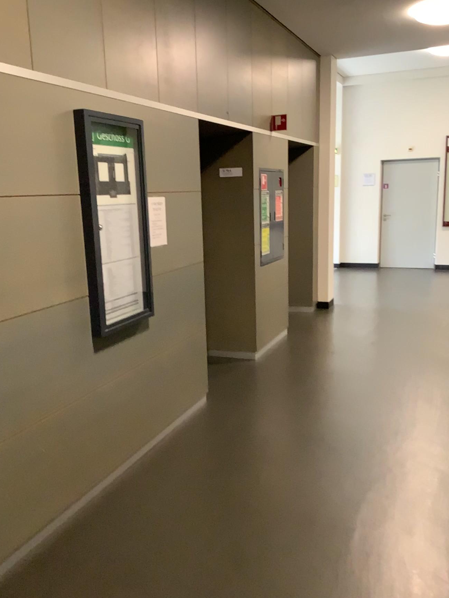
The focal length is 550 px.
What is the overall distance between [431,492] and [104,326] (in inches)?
75.8

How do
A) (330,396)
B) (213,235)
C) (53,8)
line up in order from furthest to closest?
(213,235) → (330,396) → (53,8)

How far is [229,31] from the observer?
4372mm

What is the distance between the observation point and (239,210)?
16.3 ft

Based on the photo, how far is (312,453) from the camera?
3364 mm

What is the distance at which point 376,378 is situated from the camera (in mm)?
4589

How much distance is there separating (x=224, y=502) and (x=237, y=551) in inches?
15.8

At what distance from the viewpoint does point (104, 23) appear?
111 inches

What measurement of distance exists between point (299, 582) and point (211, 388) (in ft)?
7.54

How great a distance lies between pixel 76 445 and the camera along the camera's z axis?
278 centimetres

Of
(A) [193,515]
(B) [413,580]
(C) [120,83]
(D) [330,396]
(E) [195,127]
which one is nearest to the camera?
(B) [413,580]

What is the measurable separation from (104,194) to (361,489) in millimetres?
2076

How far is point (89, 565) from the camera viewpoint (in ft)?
7.91

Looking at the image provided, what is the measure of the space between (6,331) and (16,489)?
707 mm

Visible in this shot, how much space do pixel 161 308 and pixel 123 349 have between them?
1.60ft

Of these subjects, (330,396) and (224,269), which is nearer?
(330,396)

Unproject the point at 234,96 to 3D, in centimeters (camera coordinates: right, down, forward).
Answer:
(8, -166, 451)

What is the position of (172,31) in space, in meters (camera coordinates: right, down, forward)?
(-0.33, -1.70, 3.49)

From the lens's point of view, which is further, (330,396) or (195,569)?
(330,396)

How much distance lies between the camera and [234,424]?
12.5ft

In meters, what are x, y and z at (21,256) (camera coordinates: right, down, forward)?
(-0.87, -0.18, 2.37)

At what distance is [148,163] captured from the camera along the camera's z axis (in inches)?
129

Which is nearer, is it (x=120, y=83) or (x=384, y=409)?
(x=120, y=83)
